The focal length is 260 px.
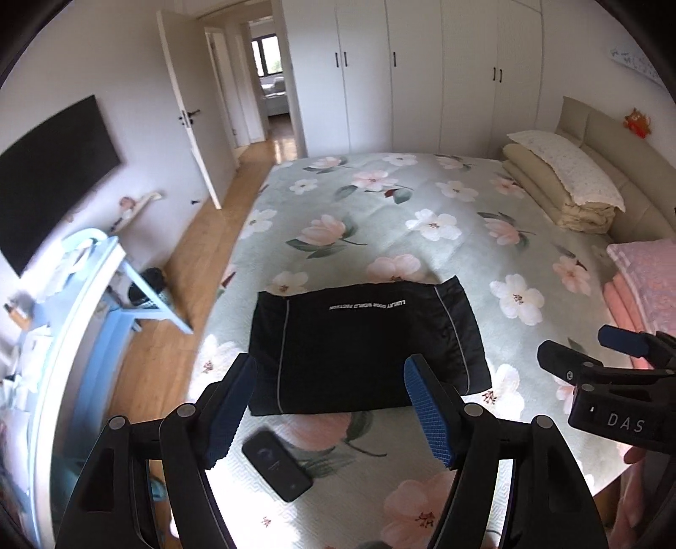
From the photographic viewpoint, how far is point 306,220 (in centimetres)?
98.5

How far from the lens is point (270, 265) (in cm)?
84.6

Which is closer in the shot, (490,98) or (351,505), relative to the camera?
(351,505)

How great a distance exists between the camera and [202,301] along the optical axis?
1.497 meters

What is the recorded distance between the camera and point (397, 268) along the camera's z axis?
78.0cm

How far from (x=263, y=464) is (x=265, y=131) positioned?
14.608 ft

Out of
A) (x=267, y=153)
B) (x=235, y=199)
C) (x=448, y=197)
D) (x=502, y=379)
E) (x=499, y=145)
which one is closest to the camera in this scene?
(x=502, y=379)

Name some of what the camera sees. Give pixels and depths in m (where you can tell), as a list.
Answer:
- floral bedspread (422, 220): 0.929 m
- light blue desk (85, 304)
- black phone (277, 469): 0.449 m
- black garment (363, 346): 0.539 m

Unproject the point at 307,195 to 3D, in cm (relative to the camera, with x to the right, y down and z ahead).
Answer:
(-11.8, -40.9, 111.3)

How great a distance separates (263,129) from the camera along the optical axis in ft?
11.742

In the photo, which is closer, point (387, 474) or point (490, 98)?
point (387, 474)

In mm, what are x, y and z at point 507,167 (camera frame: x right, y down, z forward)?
(1035, -720, 1196)

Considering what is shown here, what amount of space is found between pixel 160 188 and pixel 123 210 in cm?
43.6

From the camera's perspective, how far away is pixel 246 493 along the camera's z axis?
0.414 meters

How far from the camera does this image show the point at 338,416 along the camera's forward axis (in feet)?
1.717

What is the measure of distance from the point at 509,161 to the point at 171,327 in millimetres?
2277

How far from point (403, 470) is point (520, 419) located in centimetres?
30.8

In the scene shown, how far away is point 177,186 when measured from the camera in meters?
1.849
